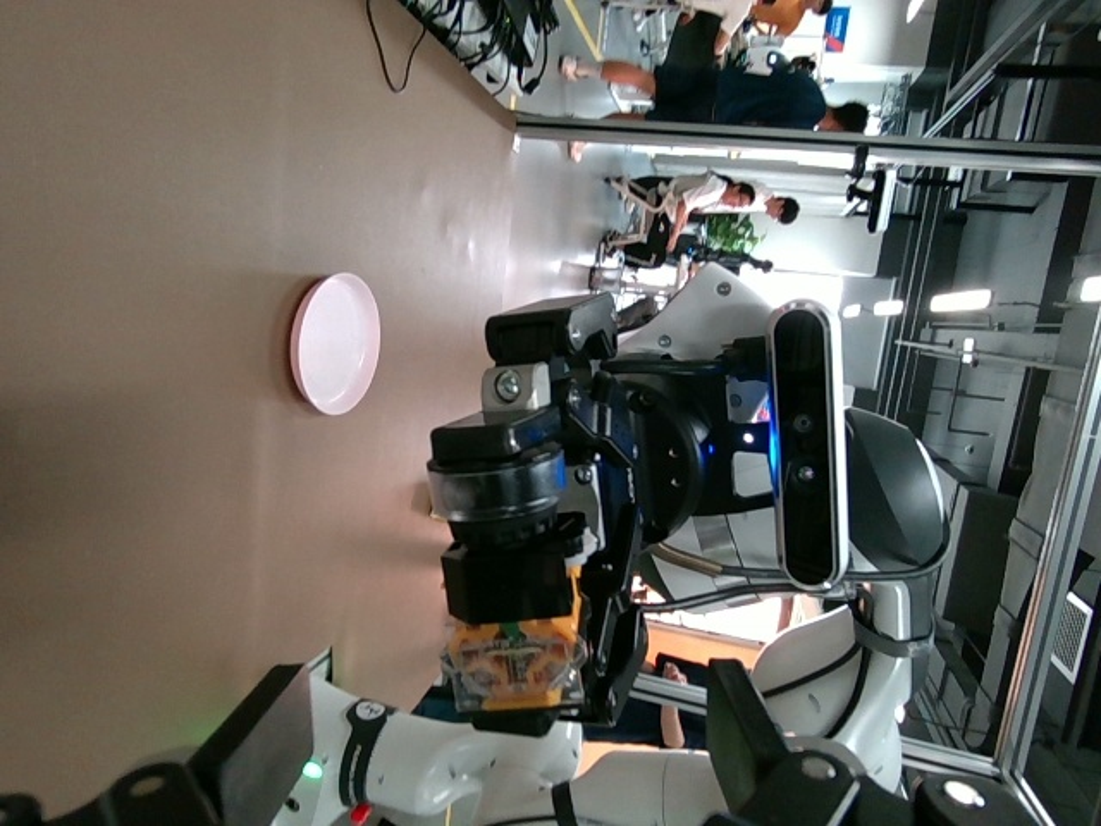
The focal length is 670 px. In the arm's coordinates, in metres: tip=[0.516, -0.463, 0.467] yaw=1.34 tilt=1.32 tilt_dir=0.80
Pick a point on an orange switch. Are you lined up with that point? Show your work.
Orange switch: pixel (516, 663)
Where the gripper would land if it went straight down: (514, 672)
Offset right in the picture: about -0.007 m
Offset up in the picture: about 0.016 m
Picture right, in the arm's axes = (cos(yaw), sin(yaw)) = (cos(1.34), sin(1.34)) = (0.229, 0.973)
Picture up, in the arm's axes = (-sin(yaw), cos(yaw)) = (-0.973, 0.229)
Move = offset right * picture right + offset up * picture up = -0.007 * (0.229, 0.973) + 0.016 * (-0.973, 0.229) = (-0.017, -0.003) m
Goal = tip + move = (0.516, -0.463) + (-0.017, -0.003) = (0.499, -0.466) m
Distance to move = sqrt((-0.017)^2 + (-0.003)^2) = 0.017 m
Lined up (within 0.02 m)? 0.017 < 0.02, so yes
